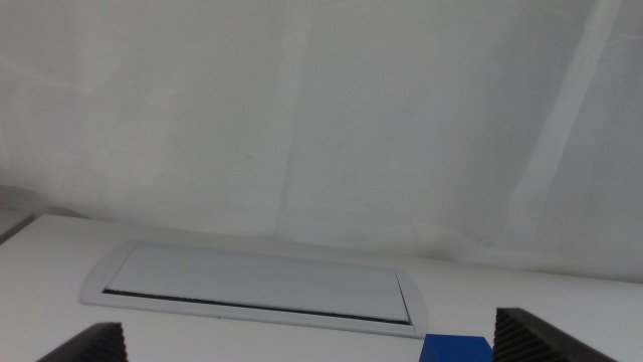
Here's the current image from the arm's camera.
- What depth would a depth sensor at the camera report for pixel <611, 167>? Tell me briefly.
- Judging by eye, pixel <611, 167> is 21.9 inches from the camera.
- How far off is pixel <457, 259> from whoever took this picture? Tell me briefly.
- The distance between the lens and pixel <457, 259> is 22.6 inches.
- Camera distance of pixel <35, 120>? Tell me briefly.
- Pixel <35, 120> has a depth from the camera of 20.2 inches.
- the depth at pixel <61, 126>? Tell me briefly.
- Pixel <61, 126> sits 20.3 inches from the camera.
- Distance of pixel <254, 241> from camera < 45 inches?
- Yes.
- Based on this photo, what's the distance between pixel <457, 259> and pixel <400, 100>? Answer in a sentence.
- Taking depth into account, pixel <457, 259> and pixel <400, 100> are 8.7 inches apart.
- Estimate, in the real 3D scene, the distance from pixel <611, 167> to pixel <61, 126>. Answer in a sentence.
- The direct distance between pixel <611, 167> and pixel <61, 126> works out to 25.6 inches.
- Estimate the camera's range to pixel <400, 100>. Tell me briefly.
- Looking through the camera, pixel <400, 100> is about 19.6 inches away.
